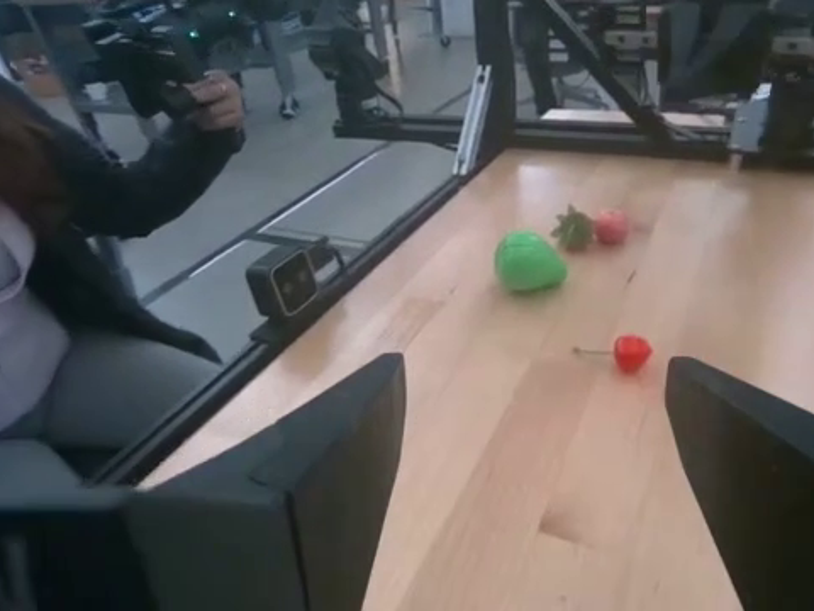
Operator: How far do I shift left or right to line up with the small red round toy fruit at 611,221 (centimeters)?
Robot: Right 11.0 centimeters.
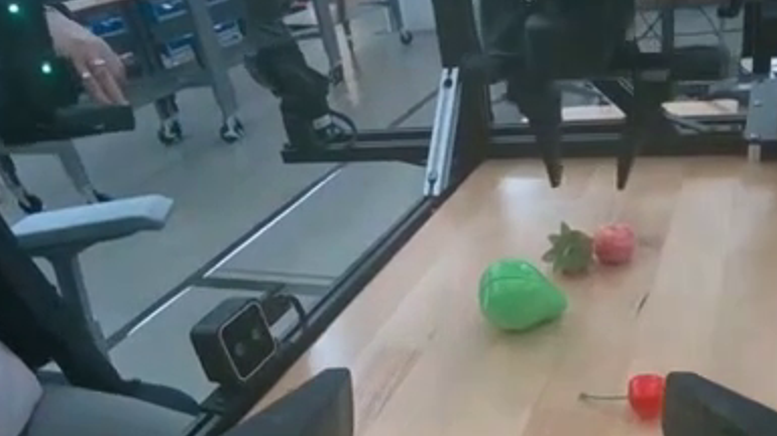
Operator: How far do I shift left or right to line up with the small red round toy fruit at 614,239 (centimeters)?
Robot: Right 11.7 centimeters.
